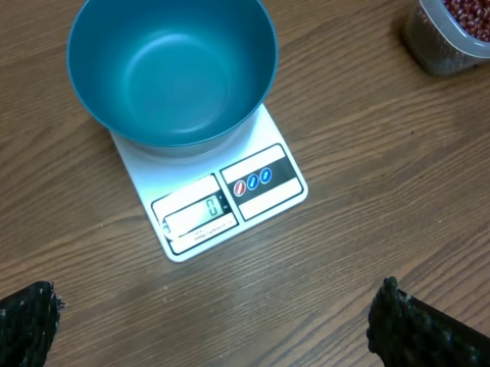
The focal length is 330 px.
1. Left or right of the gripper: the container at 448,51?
right
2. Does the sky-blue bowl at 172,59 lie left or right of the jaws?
left
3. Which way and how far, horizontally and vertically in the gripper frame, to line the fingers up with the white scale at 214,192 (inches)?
left by 0.2, down by 2.9
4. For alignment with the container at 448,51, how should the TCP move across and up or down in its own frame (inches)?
right by 9.2, up by 1.8
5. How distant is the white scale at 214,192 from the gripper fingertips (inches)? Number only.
8.9
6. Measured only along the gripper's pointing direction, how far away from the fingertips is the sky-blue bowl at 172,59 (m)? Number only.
0.277
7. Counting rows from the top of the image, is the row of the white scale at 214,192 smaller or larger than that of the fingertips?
smaller
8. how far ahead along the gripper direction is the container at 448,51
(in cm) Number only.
29.3
